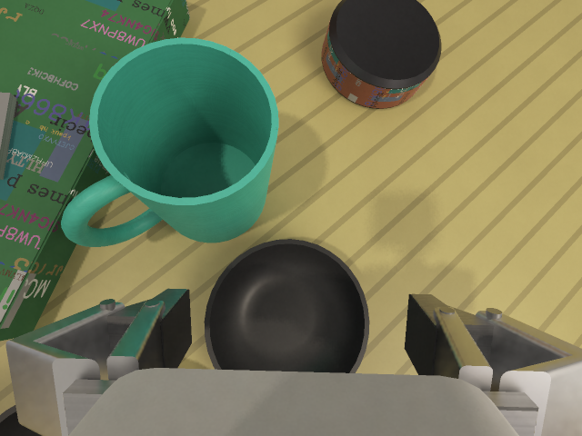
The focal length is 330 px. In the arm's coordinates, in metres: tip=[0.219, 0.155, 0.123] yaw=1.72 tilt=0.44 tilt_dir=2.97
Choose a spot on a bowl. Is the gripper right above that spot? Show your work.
Bowl: at (287, 312)
Spot straight below the gripper: (278, 308)
Offset right in the image ≈ 0.006 m
Offset up in the image ≈ -0.003 m
Image right, in the arm's axes = (cos(yaw), sin(yaw)) = (cos(1.72), sin(1.72)) = (-0.149, 0.989)
Image up, in the arm's axes = (-sin(yaw), cos(yaw)) = (-0.989, -0.149)
Move = offset right * image right + offset up * image up = 0.006 * (-0.149, 0.989) + (-0.003) * (-0.989, -0.149) = (0.002, 0.006) m
Target = tip + move = (0.219, 0.155) + (0.002, 0.006) = (0.221, 0.161) m
Distance to move = sqrt(0.002^2 + 0.006^2) = 0.006 m
Lined up (within 0.02 m)? 0.006 < 0.02, so yes
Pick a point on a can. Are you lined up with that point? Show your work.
Can: at (380, 51)
Spot straight below the gripper: (278, 308)
Offset right in the image ≈ 0.064 m
Offset up in the image ≈ 0.176 m
Image right, in the arm's axes = (cos(yaw), sin(yaw)) = (cos(1.72), sin(1.72)) = (-0.149, 0.989)
Image up, in the arm's axes = (-sin(yaw), cos(yaw)) = (-0.989, -0.149)
Move = offset right * image right + offset up * image up = 0.064 * (-0.149, 0.989) + 0.176 * (-0.989, -0.149) = (-0.184, 0.037) m
Target = tip + move = (0.219, 0.155) + (-0.184, 0.037) = (0.035, 0.192) m
Distance to move = sqrt((-0.184)^2 + 0.037^2) = 0.188 m
Lined up (within 0.02 m)? 0.188 >= 0.02, so no
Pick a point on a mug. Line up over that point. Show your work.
Mug: at (180, 143)
Spot straight below the gripper: (278, 308)
Offset right in the image ≈ -0.069 m
Offset up in the image ≈ 0.105 m
Image right, in the arm's axes = (cos(yaw), sin(yaw)) = (cos(1.72), sin(1.72)) = (-0.149, 0.989)
Image up, in the arm's axes = (-sin(yaw), cos(yaw)) = (-0.989, -0.149)
Move = offset right * image right + offset up * image up = -0.069 * (-0.149, 0.989) + 0.105 * (-0.989, -0.149) = (-0.094, -0.084) m
Target = tip + move = (0.219, 0.155) + (-0.094, -0.084) = (0.125, 0.071) m
Distance to move = sqrt((-0.094)^2 + (-0.084)^2) = 0.126 m
Lined up before the move (within 0.02 m)? 0.126 >= 0.02, so no
